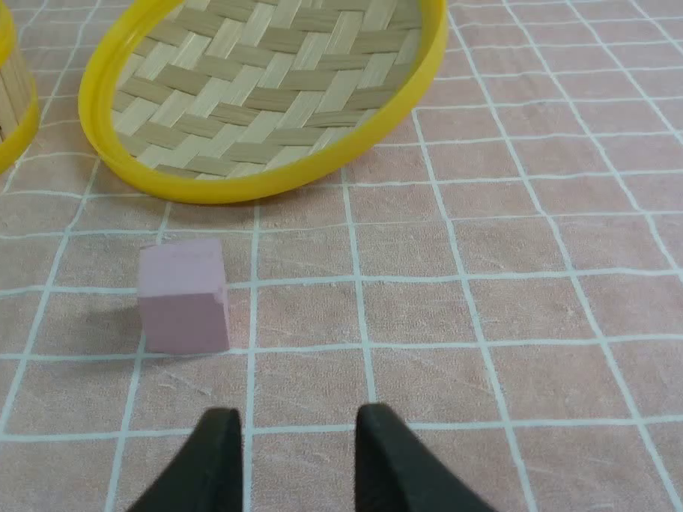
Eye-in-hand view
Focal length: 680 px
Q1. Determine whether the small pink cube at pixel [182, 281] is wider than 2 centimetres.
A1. yep

